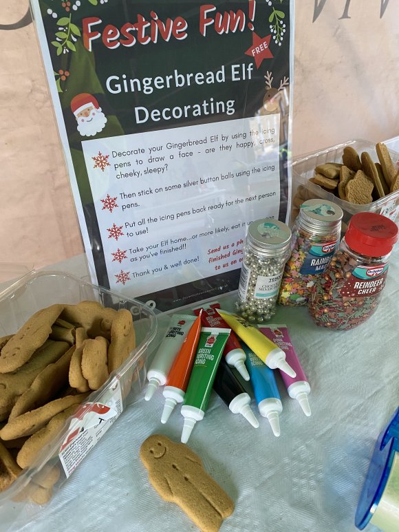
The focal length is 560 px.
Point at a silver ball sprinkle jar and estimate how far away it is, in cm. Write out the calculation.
Location: (263, 269)
Edge pixels: (252, 321), (272, 219)
Apparent size = √((272 - 252)² + (321 - 219)²) = 104 px
Actual size ≈ 9.1 cm
Depth = focal length × actual size / apparent size = 560 × 9.1 / 104 = 49.0 cm
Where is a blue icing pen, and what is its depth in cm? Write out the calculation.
Location: (264, 389)
Edge pixels: (242, 342), (279, 435)
Apparent size = √((279 - 242)² + (435 - 342)²) = 100 px
Actual size ≈ 8.1 cm
Depth = focal length × actual size / apparent size = 560 × 8.1 / 100 = 45.4 cm
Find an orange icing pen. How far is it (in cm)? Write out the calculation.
Location: (180, 371)
Edge pixels: (164, 422), (201, 312)
Apparent size = √((201 - 164)² + (422 - 312)²) = 116 px
Actual size ≈ 9.5 cm
Depth = focal length × actual size / apparent size = 560 × 9.5 / 116 = 45.9 cm
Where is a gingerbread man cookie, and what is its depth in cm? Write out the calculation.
Location: (185, 482)
Edge pixels: (146, 440), (222, 522)
Apparent size = √((222 - 146)² + (522 - 440)²) = 112 px
Actual size ≈ 8.0 cm
Depth = focal length × actual size / apparent size = 560 × 8.0 / 112 = 40.0 cm
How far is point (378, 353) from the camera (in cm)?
51.7
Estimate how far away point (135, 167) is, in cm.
45.5
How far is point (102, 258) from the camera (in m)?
0.476
